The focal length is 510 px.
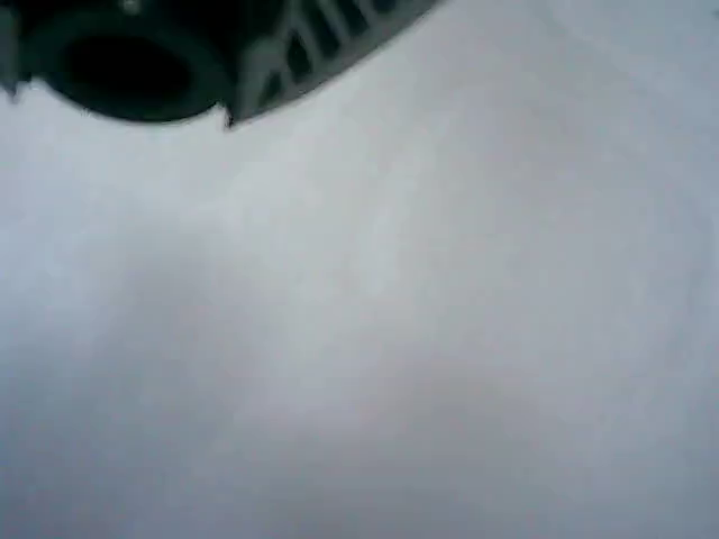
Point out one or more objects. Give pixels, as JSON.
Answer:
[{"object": "sleeve", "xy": [125, 69]}]

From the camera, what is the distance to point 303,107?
153 millimetres
